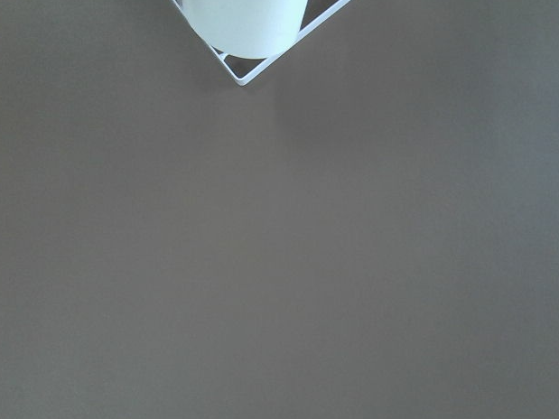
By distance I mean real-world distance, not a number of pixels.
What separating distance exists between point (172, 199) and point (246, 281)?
0.299 ft

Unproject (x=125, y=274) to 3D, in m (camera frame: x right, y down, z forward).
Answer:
(-0.127, 0.054, 0.345)

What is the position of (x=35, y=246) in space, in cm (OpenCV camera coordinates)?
(-20.3, 3.1, 34.7)

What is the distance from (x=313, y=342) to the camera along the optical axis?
1.123ft

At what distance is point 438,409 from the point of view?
13.38 inches

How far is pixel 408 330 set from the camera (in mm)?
341

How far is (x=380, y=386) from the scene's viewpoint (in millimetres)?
341

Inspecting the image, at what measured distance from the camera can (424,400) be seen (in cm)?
34.0

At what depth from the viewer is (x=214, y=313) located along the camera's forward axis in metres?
0.34

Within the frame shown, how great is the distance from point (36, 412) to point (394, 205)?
1.122ft

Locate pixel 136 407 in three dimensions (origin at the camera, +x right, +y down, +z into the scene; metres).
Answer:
(-0.118, 0.163, 0.343)

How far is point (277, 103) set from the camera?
0.34 m

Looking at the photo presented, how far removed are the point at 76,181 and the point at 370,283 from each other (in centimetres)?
25.6

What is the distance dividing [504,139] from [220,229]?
0.24 m

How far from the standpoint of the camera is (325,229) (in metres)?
0.34

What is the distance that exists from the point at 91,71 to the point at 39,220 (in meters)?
0.13

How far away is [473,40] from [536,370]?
27.4cm

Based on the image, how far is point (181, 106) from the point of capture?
347mm
